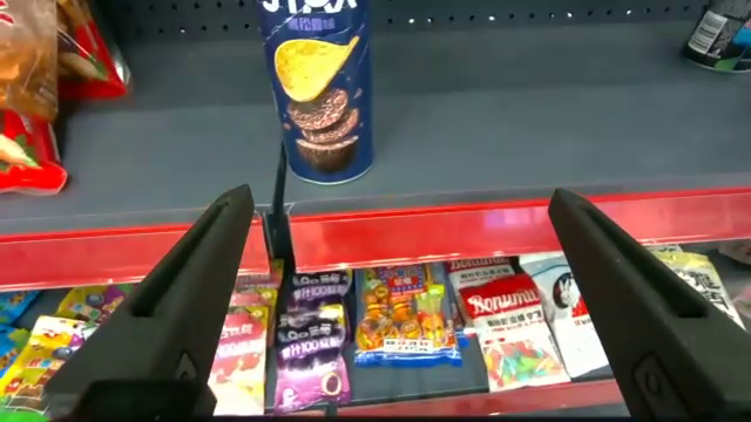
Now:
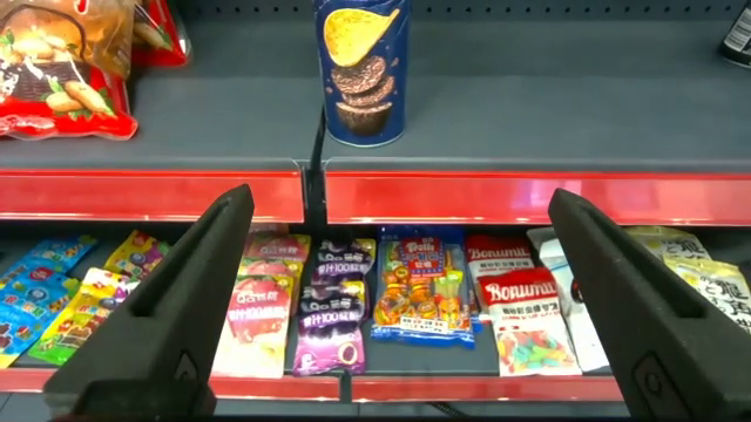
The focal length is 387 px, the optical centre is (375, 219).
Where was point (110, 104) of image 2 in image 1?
[32, 154]
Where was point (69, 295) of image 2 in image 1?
[17, 349]
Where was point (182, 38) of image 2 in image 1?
[119, 65]
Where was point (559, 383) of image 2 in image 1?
[549, 393]
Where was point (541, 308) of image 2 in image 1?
[525, 317]
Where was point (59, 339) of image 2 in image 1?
[7, 401]
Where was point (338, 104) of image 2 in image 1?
[298, 142]
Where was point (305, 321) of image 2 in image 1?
[284, 353]
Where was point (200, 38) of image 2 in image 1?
[140, 63]
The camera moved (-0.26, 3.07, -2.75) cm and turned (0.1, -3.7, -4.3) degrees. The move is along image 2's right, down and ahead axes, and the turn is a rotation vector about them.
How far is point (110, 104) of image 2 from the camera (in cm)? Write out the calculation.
In image 1: (32, 154)
Lens distortion: small
Without the rotation = (32, 154) rotated by (-0.1, 3.7, 4.3) degrees = (80, 135)
Parallax in y = 135 - 104 = 31 px
Pixels from centre = 135 - 219 = -84 px
Depth = (focal length · move down - pixels from centre · move ahead) / parallax = (387 · 3.07 - (-84) · (-2.75)) / 31 = (1188.09 - 231) / 31 = 957.09 / 31 = 30.9 cm
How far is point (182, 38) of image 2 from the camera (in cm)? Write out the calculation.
In image 1: (119, 65)
Lens distortion: small
Without the rotation = (119, 65) rotated by (-0.1, 3.7, 4.3) degrees = (165, 55)
Parallax in x = 165 - 182 = -17 px
Pixels from centre = 165 - 375 = -210 px
Depth = (focal length · move right - pixels from centre · move ahead) / parallax = (387 · (-0.26) - (-210) · (-2.75)) / (-17) = (-100.62 - 577.5) / (-17) = -678.12 / (-17) = 39.9 cm
